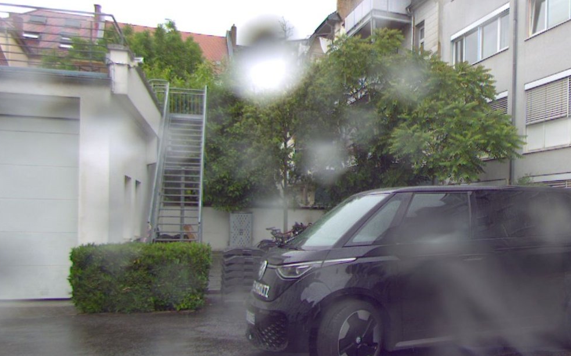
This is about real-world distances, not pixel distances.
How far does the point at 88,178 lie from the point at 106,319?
3009mm

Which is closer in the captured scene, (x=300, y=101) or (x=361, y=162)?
(x=300, y=101)

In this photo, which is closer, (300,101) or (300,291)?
(300,291)

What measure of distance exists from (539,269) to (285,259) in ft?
9.22

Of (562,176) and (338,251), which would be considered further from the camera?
(562,176)

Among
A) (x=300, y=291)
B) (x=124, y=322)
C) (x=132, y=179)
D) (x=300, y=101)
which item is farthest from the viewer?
(x=300, y=101)

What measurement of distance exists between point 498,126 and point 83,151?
11.4m

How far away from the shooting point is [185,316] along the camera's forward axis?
31.0 ft

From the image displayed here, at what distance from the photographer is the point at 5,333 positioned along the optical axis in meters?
11.5

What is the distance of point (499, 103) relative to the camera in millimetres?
20447

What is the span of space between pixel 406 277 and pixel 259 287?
1.55m

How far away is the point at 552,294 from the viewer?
235 inches

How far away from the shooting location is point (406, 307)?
558cm

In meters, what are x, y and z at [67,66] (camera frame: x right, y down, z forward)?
(-3.87, -1.92, 11.40)

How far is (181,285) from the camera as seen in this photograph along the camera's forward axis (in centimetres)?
952

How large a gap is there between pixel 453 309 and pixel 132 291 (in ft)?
17.7

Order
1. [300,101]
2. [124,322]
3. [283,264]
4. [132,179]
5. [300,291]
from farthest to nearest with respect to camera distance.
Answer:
[300,101], [132,179], [124,322], [283,264], [300,291]

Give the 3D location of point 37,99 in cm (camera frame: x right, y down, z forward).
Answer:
(-454, -138, 1177)

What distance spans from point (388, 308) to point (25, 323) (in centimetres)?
845

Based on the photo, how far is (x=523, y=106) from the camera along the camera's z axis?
18.8 m

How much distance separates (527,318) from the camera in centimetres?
596

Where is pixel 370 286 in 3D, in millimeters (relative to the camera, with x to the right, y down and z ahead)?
(830, 1021, 5507)

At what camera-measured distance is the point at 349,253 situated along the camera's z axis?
18.4 ft
